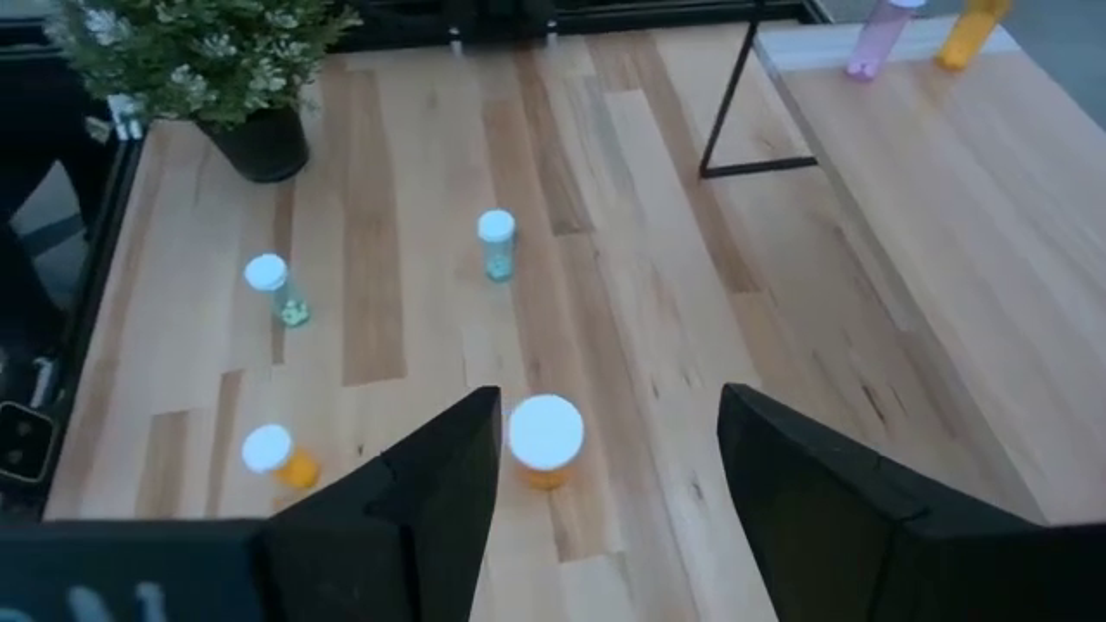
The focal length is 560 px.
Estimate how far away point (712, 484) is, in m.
0.39
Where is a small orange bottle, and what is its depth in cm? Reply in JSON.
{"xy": [951, 57], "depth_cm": 39.4}
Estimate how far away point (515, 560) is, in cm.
35.5
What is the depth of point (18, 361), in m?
0.39
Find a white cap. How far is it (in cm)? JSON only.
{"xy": [546, 422], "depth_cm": 33.2}
